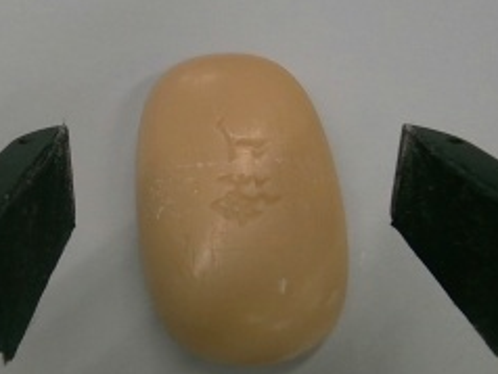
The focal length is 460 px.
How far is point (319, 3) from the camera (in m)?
0.185
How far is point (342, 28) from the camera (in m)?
0.179
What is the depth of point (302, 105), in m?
0.139
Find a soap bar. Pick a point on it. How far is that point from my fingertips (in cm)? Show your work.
Where the fingertips would meet: pixel (225, 157), depth ≈ 11.4 cm
Soap bar: pixel (241, 212), depth ≈ 12.1 cm
Forward = object depth − fingertip depth = 12.1 − 11.4 = 0.7 cm
Right of the fingertips ≈ 0.5 cm
Down from the fingertips ≈ 1.5 cm
Distance = √(forward² + right² + down²) = √(0.7² + 0.5² + 1.5²) = 1.7 cm
